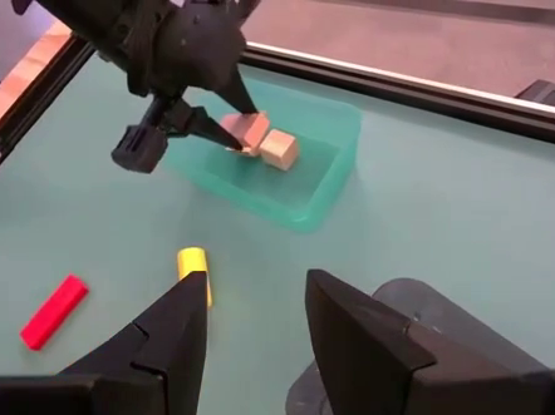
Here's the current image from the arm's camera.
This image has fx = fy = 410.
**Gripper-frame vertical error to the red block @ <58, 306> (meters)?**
0.200 m down.

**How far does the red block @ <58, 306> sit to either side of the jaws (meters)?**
0.208 m left.

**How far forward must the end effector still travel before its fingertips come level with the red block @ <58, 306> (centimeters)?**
31.6 cm.

